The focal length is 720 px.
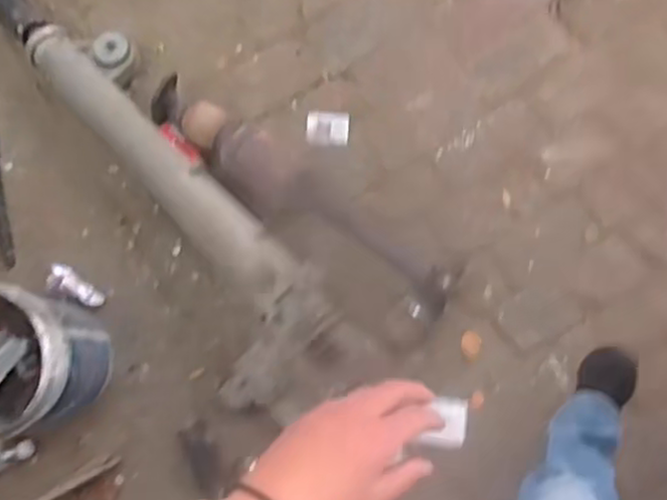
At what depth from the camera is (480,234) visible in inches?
56.30

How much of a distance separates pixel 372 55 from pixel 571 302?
2.130 feet

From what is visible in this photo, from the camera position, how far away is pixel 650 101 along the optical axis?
1.443 m

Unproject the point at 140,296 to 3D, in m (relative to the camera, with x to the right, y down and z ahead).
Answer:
(-0.374, 0.098, 1.456)

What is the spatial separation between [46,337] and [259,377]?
355 millimetres

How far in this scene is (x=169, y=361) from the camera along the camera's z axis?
4.669 feet

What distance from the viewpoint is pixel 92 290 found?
1456 millimetres

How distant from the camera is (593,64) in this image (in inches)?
58.05

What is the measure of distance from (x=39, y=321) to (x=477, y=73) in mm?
955

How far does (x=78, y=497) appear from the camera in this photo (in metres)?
1.403

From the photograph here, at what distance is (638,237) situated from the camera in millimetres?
1410

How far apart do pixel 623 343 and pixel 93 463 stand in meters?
1.070

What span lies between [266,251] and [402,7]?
1.919ft

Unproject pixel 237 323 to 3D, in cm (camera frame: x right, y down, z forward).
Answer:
(-18.0, 14.7, 140.2)

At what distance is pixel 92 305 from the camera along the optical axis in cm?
145.1

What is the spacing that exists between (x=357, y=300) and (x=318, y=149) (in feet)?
1.135

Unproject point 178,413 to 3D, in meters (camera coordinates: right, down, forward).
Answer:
(-0.299, 0.325, 1.427)

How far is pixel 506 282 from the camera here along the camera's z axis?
4.661 feet
